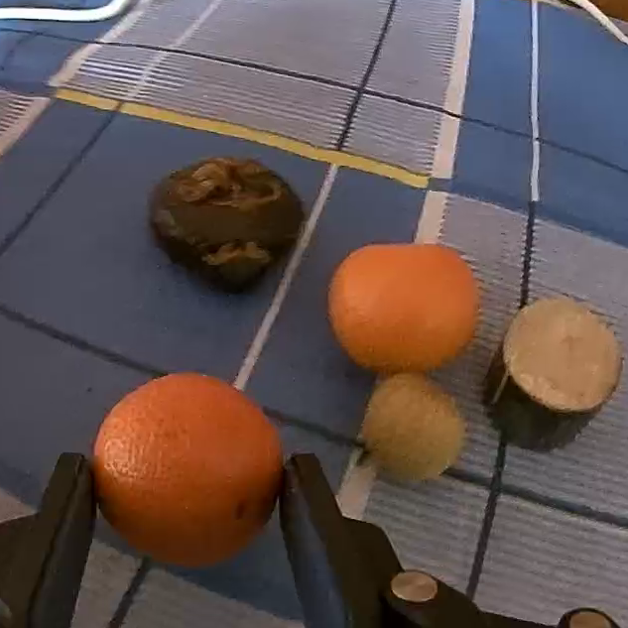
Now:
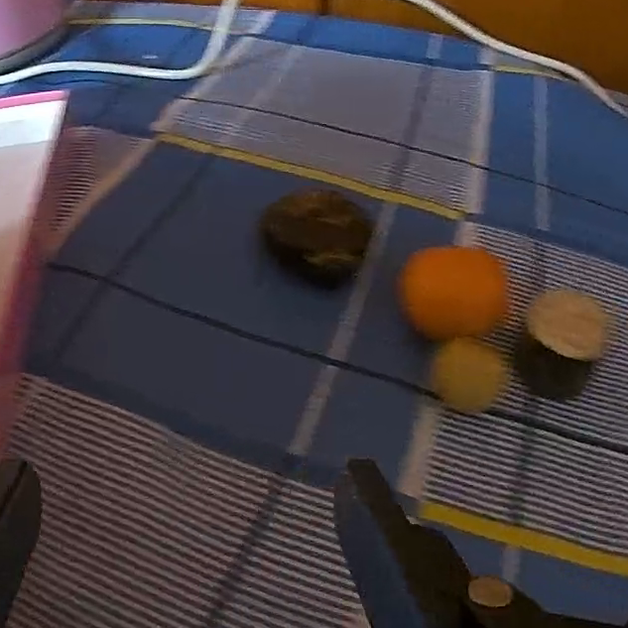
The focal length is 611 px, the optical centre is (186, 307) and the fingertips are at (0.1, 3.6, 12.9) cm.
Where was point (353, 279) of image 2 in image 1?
[274, 279]
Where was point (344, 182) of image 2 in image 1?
[275, 140]
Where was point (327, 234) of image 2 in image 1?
[232, 223]
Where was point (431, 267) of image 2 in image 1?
[372, 272]
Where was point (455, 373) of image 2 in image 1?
[399, 424]
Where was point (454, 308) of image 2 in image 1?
[402, 331]
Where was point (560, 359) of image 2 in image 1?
[542, 408]
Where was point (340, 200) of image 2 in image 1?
[257, 173]
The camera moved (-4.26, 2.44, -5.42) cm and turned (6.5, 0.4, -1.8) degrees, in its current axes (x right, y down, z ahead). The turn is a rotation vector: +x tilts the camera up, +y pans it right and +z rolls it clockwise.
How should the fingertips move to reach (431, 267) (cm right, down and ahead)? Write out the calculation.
In image 1: (372, 272)
Lens distortion: noticeable, but triangulation still works here
Corrected for the turn = (372, 272) rotated by (-6.5, -0.4, 1.8) degrees = (367, 347)
Shift in y = 347 - 267 = 80 px
Pixels from centre = 347 - 307 = 40 px
Depth = (focal length * move down - pixels from centre * move ahead) / shift = (611 * 2.44 - 40 * (-5.42)) / 80 = (1490.84 - (-216.8)) / 80 = 1707.64 / 80 = 21.3 cm
Right of the camera ~ 9.1 cm
Down from the camera ~ -1.5 cm
From the fingertips = (right, down, depth) - fingertips = (9.1, -1.5, 21.3) - (0.1, 3.6, 12.9) = (9.0, -5.1, 8.4) cm
Between the fingers? no
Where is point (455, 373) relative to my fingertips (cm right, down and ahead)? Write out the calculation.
In image 1: (399, 424)
Lens distortion: noticeable, but triangulation still works here
Corrected for the turn = (399, 424) rotated by (-6.5, -0.4, 1.8) degrees = (395, 504)
Shift in y = 504 - 373 = 131 px
Pixels from centre = 504 - 307 = 197 px
Depth = (focal length * move down - pixels from centre * move ahead) / shift = (611 * 2.44 - 197 * (-5.42)) / 131 = (1490.84 - (-1067.74)) / 131 = 2558.58 / 131 = 19.5 cm
Right of the camera ~ 9.3 cm
Down from the camera ~ 2.3 cm
From the fingertips = (right, down, depth) - fingertips = (9.3, 2.3, 19.5) - (0.1, 3.6, 12.9) = (9.2, -1.3, 6.6) cm
Between the fingers? no
